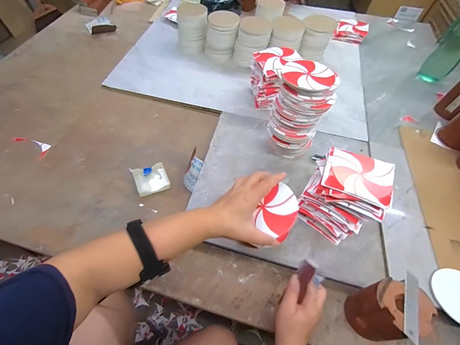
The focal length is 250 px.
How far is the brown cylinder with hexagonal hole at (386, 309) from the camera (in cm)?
39.3
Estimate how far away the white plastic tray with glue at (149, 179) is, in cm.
59.6
